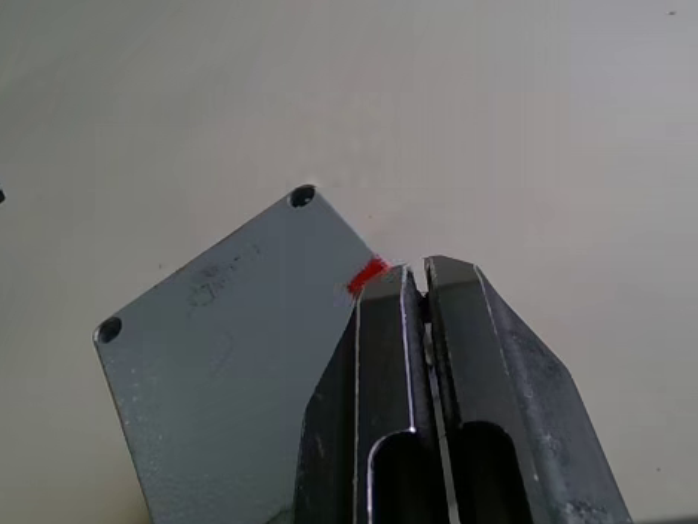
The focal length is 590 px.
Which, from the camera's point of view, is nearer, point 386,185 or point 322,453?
point 322,453

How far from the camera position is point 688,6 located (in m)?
0.248

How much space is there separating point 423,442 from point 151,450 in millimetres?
80

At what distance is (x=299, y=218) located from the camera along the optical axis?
0.495 ft

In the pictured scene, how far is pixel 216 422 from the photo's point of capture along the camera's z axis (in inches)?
4.76

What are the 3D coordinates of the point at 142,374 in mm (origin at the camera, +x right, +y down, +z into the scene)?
(-47, 25, 134)

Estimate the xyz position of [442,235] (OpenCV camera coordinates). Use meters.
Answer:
(0.033, -0.009, 0.204)

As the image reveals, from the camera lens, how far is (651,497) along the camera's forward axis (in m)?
0.135

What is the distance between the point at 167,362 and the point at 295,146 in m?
0.148

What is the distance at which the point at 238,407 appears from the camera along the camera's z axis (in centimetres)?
12.1

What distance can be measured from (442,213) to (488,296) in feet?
0.444

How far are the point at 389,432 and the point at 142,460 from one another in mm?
80

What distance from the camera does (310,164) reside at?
0.249m

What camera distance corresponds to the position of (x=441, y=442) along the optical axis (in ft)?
0.222

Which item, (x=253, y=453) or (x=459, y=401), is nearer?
(x=459, y=401)

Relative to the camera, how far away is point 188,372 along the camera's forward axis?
130mm

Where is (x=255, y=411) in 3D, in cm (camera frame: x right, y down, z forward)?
(-1.9, 3.0, 12.0)

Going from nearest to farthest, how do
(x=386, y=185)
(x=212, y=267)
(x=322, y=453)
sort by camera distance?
(x=322, y=453)
(x=212, y=267)
(x=386, y=185)

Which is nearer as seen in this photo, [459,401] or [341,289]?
[459,401]

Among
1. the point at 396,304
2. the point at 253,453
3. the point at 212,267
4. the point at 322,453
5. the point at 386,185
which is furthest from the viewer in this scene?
the point at 386,185

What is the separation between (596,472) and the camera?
60 mm

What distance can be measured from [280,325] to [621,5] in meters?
0.234
